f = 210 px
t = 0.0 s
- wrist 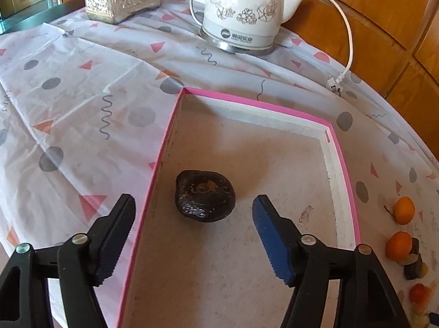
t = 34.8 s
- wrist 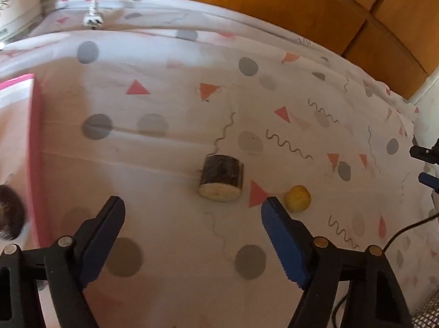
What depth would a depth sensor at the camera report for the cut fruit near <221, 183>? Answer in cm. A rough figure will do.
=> about 15 cm
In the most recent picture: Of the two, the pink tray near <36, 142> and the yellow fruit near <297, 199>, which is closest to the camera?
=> the pink tray
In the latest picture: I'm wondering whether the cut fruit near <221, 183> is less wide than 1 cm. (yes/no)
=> no
